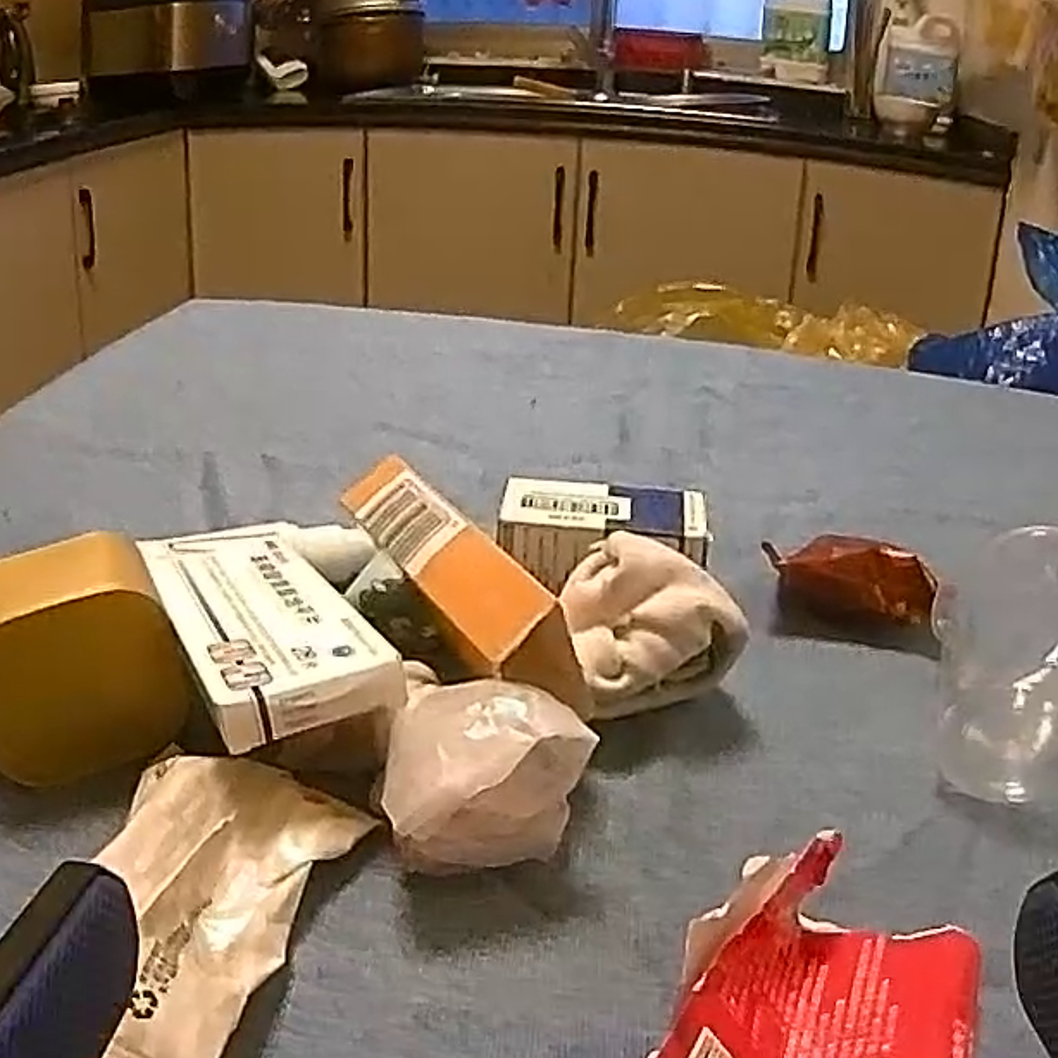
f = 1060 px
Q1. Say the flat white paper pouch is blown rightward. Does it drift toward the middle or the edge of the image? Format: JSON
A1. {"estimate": "the middle"}

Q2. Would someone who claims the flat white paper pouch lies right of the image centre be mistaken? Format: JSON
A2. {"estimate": "yes"}

